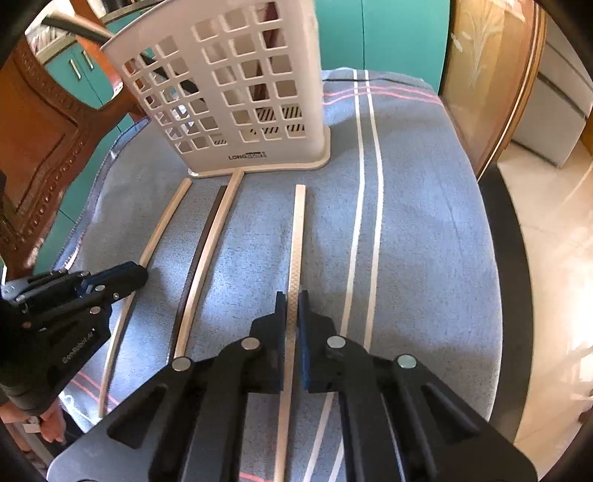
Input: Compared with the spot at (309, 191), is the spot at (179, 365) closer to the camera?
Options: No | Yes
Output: Yes
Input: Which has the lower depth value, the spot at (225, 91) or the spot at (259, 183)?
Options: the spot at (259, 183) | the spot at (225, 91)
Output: the spot at (225, 91)
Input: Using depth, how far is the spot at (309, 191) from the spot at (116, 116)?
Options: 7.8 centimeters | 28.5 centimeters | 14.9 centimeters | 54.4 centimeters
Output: 28.5 centimeters
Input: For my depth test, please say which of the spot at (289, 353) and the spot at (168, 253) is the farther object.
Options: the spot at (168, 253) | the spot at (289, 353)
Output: the spot at (168, 253)
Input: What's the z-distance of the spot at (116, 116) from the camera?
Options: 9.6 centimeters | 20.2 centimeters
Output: 20.2 centimeters
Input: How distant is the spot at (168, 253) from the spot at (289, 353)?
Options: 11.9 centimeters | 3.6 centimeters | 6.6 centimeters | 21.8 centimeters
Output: 11.9 centimeters
